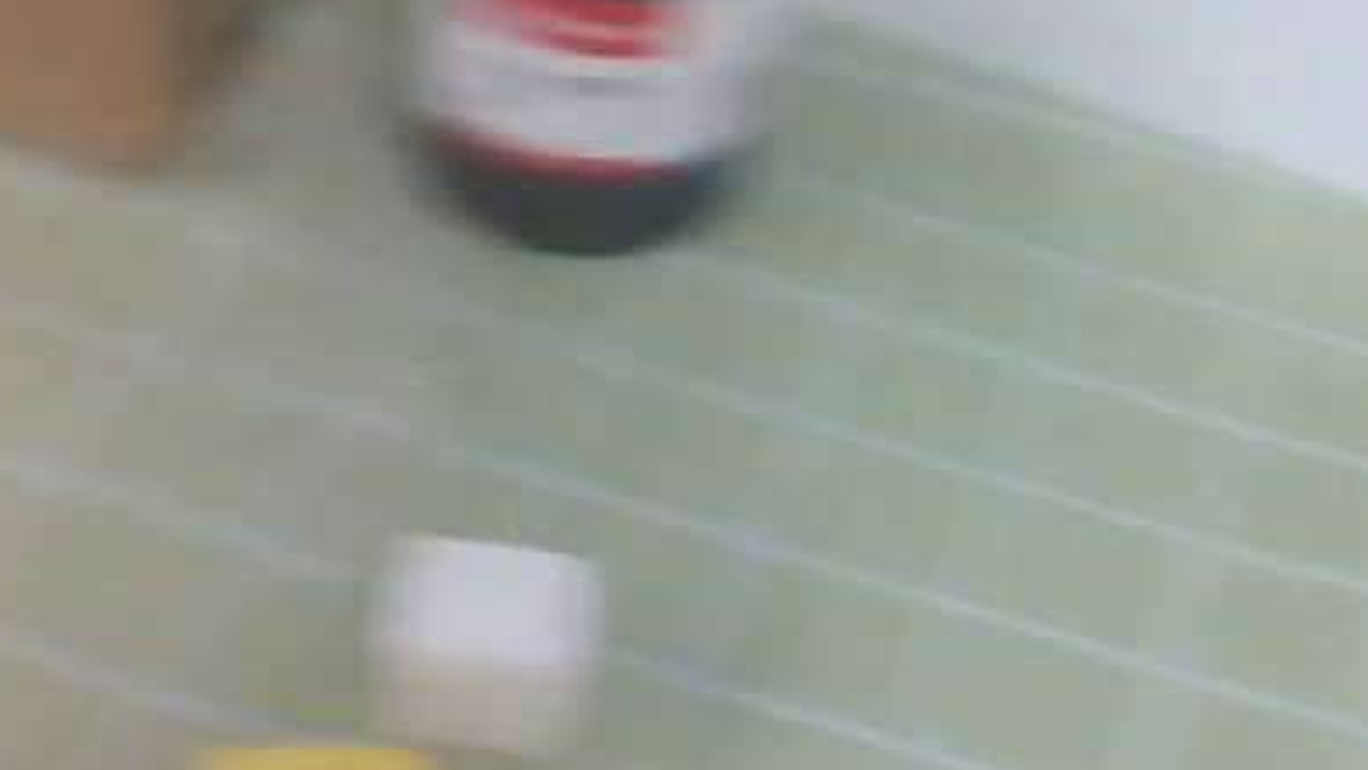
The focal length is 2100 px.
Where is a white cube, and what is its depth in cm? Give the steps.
Pixel: (488, 638)
Endpoints: (470, 745), (499, 544)
Apparent size = sqrt((499 - 470)^2 + (745 - 544)^2) = 203 px
Actual size ≈ 4.0 cm
Depth = focal length * actual size / apparent size = 2100 * 4.0 / 203 = 41.4 cm
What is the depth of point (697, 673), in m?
0.43
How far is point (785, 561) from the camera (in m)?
0.46
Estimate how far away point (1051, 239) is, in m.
0.54
